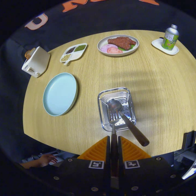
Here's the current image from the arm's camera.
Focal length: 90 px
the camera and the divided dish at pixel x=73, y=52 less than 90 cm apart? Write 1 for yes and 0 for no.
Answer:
1
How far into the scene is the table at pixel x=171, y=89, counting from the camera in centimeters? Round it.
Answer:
23 cm
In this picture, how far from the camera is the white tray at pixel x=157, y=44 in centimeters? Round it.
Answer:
29 cm
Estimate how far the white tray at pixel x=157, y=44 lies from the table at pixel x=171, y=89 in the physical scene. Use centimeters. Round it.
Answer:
29 cm
